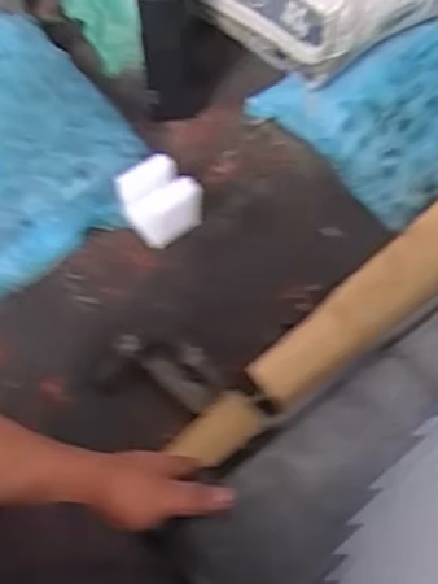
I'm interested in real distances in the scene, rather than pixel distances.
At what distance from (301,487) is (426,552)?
0.110m

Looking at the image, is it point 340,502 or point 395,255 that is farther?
point 395,255

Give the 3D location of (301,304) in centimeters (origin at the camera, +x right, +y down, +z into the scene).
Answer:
(8.7, 1.2, 79.1)

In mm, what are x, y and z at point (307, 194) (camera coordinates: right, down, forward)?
(104, -115, 877)

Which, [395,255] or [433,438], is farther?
[395,255]

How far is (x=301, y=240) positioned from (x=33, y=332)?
12.17 inches

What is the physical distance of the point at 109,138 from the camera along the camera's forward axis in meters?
0.871

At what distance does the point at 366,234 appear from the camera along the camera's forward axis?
32.73 inches

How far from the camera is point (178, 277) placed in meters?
0.824

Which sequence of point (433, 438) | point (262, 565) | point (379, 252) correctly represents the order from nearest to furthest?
point (262, 565)
point (433, 438)
point (379, 252)

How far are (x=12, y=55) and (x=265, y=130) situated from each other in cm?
33.3

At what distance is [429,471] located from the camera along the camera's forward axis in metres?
0.615

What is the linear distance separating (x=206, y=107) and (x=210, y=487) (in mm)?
547

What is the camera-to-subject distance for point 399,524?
1.975 feet

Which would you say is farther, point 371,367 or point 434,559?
point 371,367

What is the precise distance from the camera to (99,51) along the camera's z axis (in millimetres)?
1021

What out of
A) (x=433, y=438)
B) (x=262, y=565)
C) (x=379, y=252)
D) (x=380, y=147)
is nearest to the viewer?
(x=262, y=565)

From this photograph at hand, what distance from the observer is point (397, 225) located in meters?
0.845

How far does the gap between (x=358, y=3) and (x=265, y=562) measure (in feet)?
1.886

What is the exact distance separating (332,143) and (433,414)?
0.370 m

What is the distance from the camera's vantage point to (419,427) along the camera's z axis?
629 millimetres

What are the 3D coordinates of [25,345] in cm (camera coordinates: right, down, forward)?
(-20.0, 5.5, 78.3)

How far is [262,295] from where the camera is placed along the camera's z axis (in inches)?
31.65
